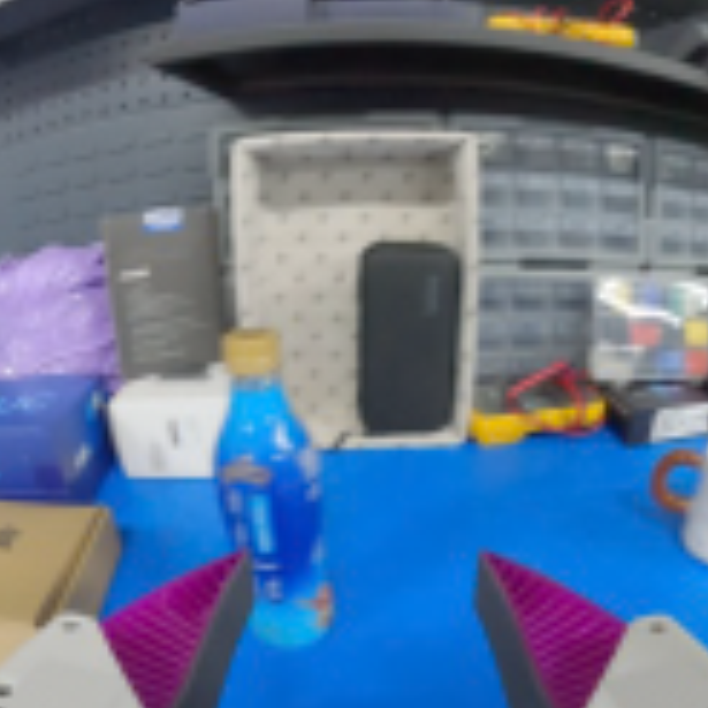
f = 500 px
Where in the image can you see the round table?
Not found.
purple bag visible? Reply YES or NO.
YES.
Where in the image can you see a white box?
[169, 423]
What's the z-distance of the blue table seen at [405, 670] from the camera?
28.4 cm.
